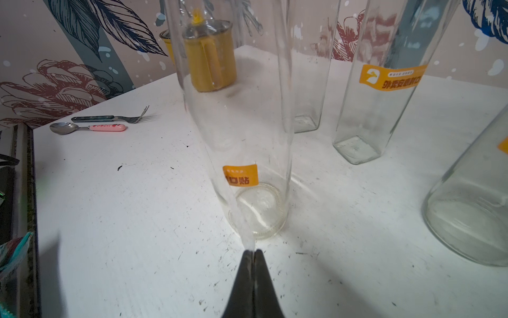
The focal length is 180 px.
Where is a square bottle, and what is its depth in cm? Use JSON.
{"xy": [371, 110], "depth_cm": 19.7}
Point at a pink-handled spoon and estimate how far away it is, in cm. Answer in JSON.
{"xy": [90, 127], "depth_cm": 38.7}
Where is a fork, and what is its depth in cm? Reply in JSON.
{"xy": [110, 118], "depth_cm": 40.9}
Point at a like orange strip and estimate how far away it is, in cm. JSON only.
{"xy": [390, 77], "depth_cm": 17.1}
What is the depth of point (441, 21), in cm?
14.9
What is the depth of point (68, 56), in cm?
46.2
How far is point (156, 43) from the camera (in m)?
0.588
